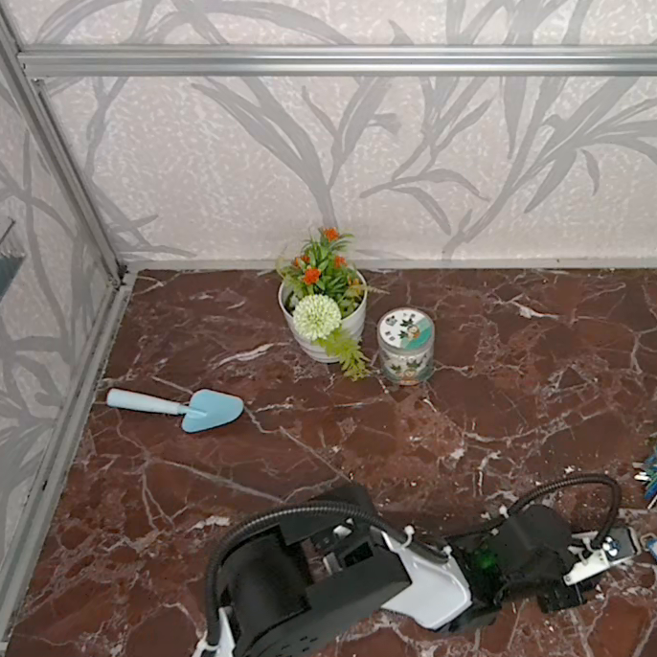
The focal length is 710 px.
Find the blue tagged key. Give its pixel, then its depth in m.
(655, 548), 0.910 m
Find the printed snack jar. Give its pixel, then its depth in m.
(407, 336), 1.034 m
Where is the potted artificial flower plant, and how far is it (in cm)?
(325, 300), 96.7 cm
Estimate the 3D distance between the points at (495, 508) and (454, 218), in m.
0.512
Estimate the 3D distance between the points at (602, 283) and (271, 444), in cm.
62.2
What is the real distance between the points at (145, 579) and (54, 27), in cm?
74.0
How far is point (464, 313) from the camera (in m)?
1.177
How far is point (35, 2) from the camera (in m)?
0.922
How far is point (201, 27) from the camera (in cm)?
95.7
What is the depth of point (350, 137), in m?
1.095
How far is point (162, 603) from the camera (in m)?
0.868
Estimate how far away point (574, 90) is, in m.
1.040
